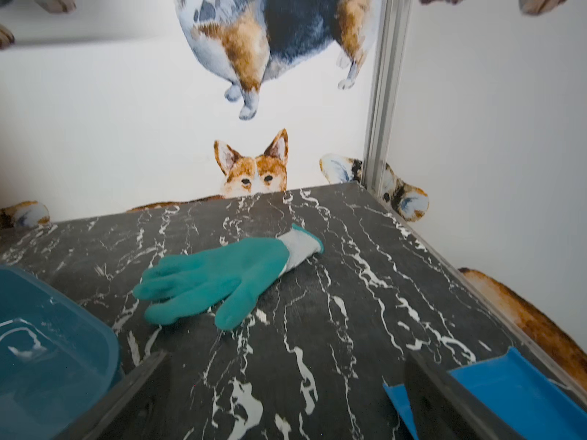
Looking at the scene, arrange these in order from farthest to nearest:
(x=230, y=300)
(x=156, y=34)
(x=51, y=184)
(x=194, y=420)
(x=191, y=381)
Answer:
(x=51, y=184), (x=156, y=34), (x=230, y=300), (x=191, y=381), (x=194, y=420)

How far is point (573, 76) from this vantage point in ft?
0.75

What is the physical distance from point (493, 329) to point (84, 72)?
2.080ft

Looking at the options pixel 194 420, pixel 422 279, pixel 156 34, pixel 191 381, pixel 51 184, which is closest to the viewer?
pixel 194 420

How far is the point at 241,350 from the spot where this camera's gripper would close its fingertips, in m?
0.16

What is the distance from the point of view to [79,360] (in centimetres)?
22.4

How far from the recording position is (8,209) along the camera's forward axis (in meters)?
0.45

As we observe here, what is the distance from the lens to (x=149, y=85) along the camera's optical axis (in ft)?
1.36

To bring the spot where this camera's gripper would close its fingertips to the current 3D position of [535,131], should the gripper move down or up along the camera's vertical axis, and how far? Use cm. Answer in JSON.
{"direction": "up", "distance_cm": 13.6}

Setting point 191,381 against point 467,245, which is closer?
point 191,381

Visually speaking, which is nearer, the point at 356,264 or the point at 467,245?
the point at 356,264

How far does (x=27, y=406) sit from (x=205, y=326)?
0.14m

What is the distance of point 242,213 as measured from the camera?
17.25 inches

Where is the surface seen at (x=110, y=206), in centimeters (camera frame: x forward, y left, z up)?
(48.6, 36.7, 2.5)

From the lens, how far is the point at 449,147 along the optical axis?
357 mm

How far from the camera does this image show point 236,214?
0.44 metres

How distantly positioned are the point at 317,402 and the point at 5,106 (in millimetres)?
597

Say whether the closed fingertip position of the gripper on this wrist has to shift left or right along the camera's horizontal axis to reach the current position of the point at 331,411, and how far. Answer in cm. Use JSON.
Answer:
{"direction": "right", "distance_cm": 3.1}

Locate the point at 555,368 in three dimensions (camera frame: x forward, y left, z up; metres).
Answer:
(0.219, -0.230, -0.121)

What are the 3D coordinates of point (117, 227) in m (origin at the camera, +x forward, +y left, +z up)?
(0.415, 0.301, -0.012)

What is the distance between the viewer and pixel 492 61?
0.952ft

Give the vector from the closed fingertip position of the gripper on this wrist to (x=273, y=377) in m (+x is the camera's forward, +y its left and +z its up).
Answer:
(0.119, 0.016, -0.077)

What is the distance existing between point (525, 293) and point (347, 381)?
9.31 inches

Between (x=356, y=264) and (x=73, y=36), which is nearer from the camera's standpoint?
(x=356, y=264)

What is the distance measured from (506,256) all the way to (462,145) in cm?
14.3

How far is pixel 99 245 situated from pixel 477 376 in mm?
496

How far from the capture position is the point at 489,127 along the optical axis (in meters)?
0.30
